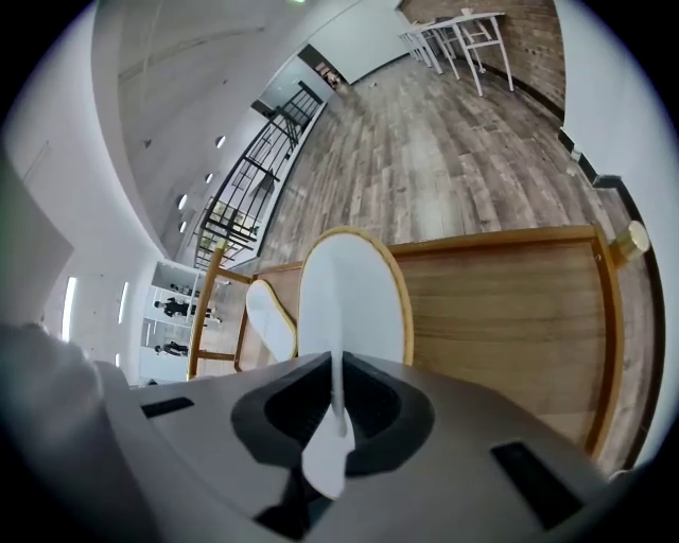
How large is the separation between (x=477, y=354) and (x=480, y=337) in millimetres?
15

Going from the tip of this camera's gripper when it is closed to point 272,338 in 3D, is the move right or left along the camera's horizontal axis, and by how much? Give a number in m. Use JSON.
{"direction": "left", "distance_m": 0.119}

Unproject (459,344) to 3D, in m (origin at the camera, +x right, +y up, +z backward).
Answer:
(0.108, -0.060, -0.116)

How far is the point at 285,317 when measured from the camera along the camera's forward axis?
0.279 metres

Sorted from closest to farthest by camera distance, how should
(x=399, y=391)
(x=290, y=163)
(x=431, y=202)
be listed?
1. (x=399, y=391)
2. (x=431, y=202)
3. (x=290, y=163)

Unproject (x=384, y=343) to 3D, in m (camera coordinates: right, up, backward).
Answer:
(0.035, -0.050, -0.112)

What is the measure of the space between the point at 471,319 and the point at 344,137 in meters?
2.786

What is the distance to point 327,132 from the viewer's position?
254.3 cm

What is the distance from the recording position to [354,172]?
4.795 feet

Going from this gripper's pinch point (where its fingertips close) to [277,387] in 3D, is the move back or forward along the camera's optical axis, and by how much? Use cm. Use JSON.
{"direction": "back", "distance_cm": 4.4}

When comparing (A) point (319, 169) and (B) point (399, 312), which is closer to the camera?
(B) point (399, 312)

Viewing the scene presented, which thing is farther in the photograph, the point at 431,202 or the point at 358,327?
the point at 431,202

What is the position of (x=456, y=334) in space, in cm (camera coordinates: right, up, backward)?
(10.7, -5.2, -12.1)

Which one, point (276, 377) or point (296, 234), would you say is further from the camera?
point (296, 234)

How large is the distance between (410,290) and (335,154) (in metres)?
2.433

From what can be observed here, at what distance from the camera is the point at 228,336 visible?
8.501 feet

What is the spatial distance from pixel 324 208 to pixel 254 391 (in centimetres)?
172.4

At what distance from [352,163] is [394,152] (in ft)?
1.680

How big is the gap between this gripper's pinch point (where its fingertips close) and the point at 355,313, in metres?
0.034

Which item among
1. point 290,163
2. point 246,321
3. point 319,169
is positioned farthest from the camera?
point 290,163

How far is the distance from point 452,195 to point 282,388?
1.117 meters

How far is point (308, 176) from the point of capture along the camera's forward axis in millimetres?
2235

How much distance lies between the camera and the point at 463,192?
2.373 feet

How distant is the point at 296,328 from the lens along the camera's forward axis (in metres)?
0.256

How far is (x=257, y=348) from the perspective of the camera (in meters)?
0.332

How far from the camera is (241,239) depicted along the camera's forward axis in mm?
2393

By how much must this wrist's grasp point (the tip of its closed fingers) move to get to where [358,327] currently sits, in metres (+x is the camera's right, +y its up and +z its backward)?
(0.022, 0.015, -0.009)
